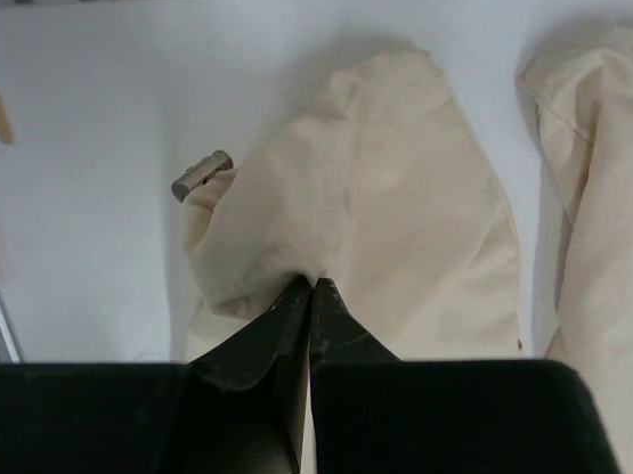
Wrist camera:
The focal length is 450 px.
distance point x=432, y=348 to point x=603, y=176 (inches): 7
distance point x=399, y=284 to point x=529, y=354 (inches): 5
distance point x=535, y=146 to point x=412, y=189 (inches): 4
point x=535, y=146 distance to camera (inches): 11
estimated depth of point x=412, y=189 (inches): 10
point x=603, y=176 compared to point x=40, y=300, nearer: point x=40, y=300
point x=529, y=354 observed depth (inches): 13
